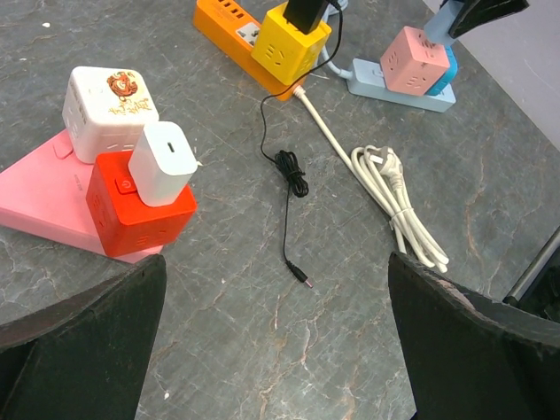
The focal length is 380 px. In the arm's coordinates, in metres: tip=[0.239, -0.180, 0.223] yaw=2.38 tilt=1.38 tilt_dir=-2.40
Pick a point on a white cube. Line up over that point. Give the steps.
White cube: pixel (109, 105)
Where the gripper would land: (198, 347)
Offset right in the picture ≈ -0.096 m
Offset up in the picture ≈ 0.157 m
Picture right, in the arm's axes = (cos(yaw), sin(yaw)) = (cos(2.38), sin(2.38)) = (-0.724, 0.690)
Picture up, in the arm's axes = (-sin(yaw), cos(yaw)) = (-0.690, -0.724)
Move = offset right × picture right + offset up × picture up = -0.096 × (-0.724, 0.690) + 0.157 × (-0.690, -0.724) = (-0.039, -0.180) m
Goal = tip + move = (0.239, -0.180) + (-0.039, -0.180) = (0.200, -0.360) m
Length of the move = √((-0.039)² + (-0.180)²) = 0.184 m
Lined up to begin with (within 0.02 m)? 0.184 ≥ 0.02, so no
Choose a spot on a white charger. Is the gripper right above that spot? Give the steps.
White charger: pixel (163, 159)
Where the gripper would land: (198, 347)
Offset right in the picture ≈ -0.049 m
Offset up in the picture ≈ 0.091 m
Picture right, in the arm's axes = (cos(yaw), sin(yaw)) = (cos(2.38), sin(2.38)) = (-0.724, 0.690)
Picture up, in the arm's axes = (-sin(yaw), cos(yaw)) = (-0.690, -0.724)
Move = offset right × picture right + offset up × picture up = -0.049 × (-0.724, 0.690) + 0.091 × (-0.690, -0.724) = (-0.027, -0.100) m
Goal = tip + move = (0.239, -0.180) + (-0.027, -0.100) = (0.212, -0.280) m
Length of the move = √((-0.027)² + (-0.100)²) = 0.104 m
Lined up (within 0.02 m)? 0.104 ≥ 0.02, so no
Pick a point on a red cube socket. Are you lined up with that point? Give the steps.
Red cube socket: pixel (137, 226)
Where the gripper would land: (198, 347)
Offset right in the picture ≈ -0.061 m
Offset up in the picture ≈ 0.064 m
Picture right, in the arm's axes = (cos(yaw), sin(yaw)) = (cos(2.38), sin(2.38)) = (-0.724, 0.690)
Picture up, in the arm's axes = (-sin(yaw), cos(yaw)) = (-0.690, -0.724)
Move = offset right × picture right + offset up × picture up = -0.061 × (-0.724, 0.690) + 0.064 × (-0.690, -0.724) = (0.000, -0.088) m
Goal = tip + move = (0.239, -0.180) + (0.000, -0.088) = (0.239, -0.268) m
Length of the move = √(0.000² + (-0.088)²) = 0.088 m
Lined up (within 0.02 m)? 0.088 ≥ 0.02, so no
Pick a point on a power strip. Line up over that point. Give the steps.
Power strip: pixel (223, 21)
Where the gripper would land: (198, 347)
Offset right in the picture ≈ -0.010 m, after correcting for the viewing angle (in raw pixels, the point is right of the landing spot)
Offset up in the picture ≈ 0.371 m
Picture right, in the arm's axes = (cos(yaw), sin(yaw)) = (cos(2.38), sin(2.38)) = (-0.724, 0.690)
Picture up, in the arm's axes = (-sin(yaw), cos(yaw)) = (-0.690, -0.724)
Move = offset right × picture right + offset up × picture up = -0.010 × (-0.724, 0.690) + 0.371 × (-0.690, -0.724) = (-0.249, -0.276) m
Goal = tip + move = (0.239, -0.180) + (-0.249, -0.276) = (-0.010, -0.456) m
Length of the move = √((-0.249)² + (-0.276)²) = 0.372 m
Lined up to begin with (within 0.02 m)? 0.372 ≥ 0.02, so no
